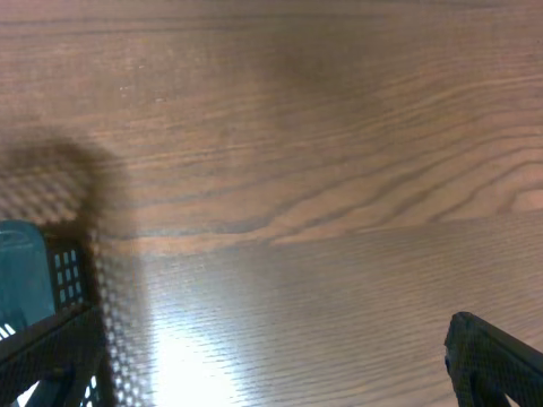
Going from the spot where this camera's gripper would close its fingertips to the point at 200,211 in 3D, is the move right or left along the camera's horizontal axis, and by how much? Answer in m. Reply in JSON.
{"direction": "left", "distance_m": 0.060}

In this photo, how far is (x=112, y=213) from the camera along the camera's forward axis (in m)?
0.308

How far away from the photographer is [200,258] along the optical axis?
313 mm

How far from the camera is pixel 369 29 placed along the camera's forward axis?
0.329 meters

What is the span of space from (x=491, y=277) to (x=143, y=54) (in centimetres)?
36.7

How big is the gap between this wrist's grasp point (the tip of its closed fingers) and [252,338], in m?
0.234

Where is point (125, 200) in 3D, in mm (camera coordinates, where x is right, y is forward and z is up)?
(-123, 309, 2)

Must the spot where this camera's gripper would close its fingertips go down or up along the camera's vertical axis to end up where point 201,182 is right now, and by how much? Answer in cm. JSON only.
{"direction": "up", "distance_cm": 5.2}

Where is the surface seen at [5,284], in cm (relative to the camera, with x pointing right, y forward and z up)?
(-21.6, 29.5, -6.6)

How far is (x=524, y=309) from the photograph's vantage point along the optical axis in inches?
13.12

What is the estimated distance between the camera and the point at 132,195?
309 millimetres

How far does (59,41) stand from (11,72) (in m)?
0.047

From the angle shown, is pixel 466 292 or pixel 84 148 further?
pixel 466 292

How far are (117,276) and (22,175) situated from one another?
0.377 ft

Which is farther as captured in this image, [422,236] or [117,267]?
[422,236]

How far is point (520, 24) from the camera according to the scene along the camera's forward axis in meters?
0.340

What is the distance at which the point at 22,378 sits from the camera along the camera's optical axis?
0.068m

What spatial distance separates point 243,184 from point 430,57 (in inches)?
8.13

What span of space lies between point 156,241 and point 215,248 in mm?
50

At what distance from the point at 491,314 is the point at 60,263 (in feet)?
1.172

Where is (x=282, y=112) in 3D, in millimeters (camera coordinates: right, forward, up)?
(9, 321, 80)

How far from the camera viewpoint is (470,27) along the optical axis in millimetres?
336

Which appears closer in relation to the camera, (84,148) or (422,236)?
(84,148)

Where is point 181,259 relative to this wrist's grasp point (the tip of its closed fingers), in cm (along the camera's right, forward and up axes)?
(-7.6, 21.6, -1.3)

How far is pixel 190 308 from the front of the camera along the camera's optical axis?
1.019ft
